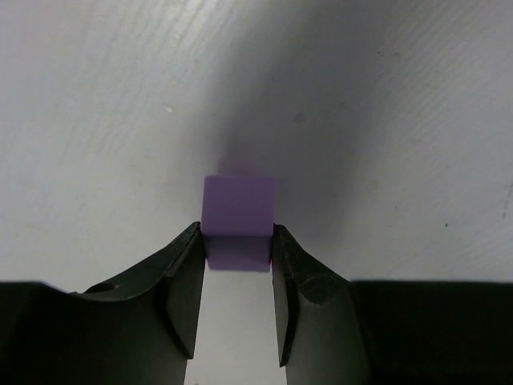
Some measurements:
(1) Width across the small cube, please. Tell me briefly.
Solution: To grasp the small cube, the gripper must open about 30 mm.
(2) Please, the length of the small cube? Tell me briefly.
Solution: The estimate for the length of the small cube is 44 mm.
